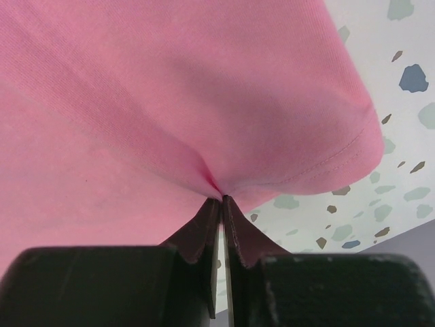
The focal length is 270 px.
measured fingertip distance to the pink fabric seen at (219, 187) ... 0.8 centimetres
